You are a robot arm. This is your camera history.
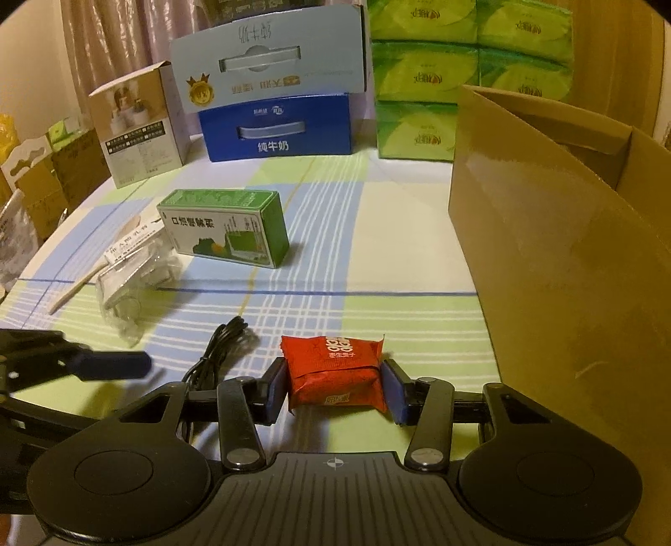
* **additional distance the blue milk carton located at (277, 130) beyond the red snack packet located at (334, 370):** 26.0cm
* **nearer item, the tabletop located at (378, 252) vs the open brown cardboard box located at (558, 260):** the open brown cardboard box
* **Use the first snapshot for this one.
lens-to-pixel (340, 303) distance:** 22.4cm
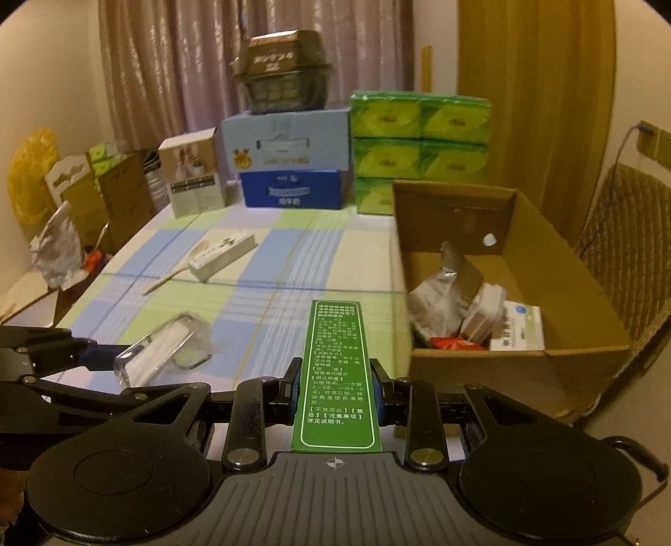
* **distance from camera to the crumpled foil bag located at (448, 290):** 36.9cm
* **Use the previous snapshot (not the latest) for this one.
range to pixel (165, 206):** 24.3cm
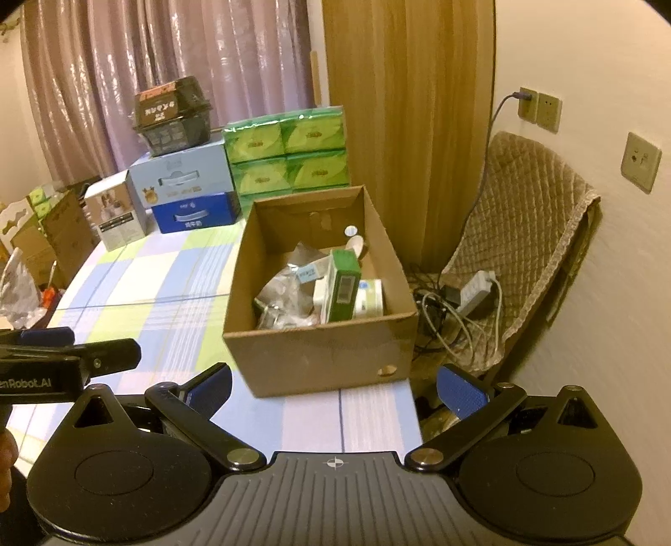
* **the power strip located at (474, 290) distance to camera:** 83.1cm
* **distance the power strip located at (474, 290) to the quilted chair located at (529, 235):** 23.4cm
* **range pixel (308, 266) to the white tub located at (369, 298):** 11.1cm
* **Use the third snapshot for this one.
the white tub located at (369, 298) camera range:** 49.6cm
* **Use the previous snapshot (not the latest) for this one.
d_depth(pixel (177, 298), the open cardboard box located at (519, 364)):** 27.5cm
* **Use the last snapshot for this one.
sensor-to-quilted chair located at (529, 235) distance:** 65.5cm
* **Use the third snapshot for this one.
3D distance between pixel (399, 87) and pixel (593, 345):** 83.6cm
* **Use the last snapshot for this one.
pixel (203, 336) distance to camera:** 50.4cm
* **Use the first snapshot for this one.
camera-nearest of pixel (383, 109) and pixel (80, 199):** pixel (383, 109)
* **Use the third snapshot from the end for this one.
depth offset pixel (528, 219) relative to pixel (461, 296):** -9.2cm
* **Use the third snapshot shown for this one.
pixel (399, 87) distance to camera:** 73.5cm
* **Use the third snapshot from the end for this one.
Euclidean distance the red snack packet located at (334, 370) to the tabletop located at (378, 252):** 14.5cm
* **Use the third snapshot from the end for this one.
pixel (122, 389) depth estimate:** 18.0cm
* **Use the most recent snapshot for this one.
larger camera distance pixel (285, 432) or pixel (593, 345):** pixel (593, 345)
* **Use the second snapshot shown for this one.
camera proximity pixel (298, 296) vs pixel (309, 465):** pixel (309, 465)
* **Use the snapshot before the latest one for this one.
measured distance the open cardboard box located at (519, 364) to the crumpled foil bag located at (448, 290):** 18.1cm
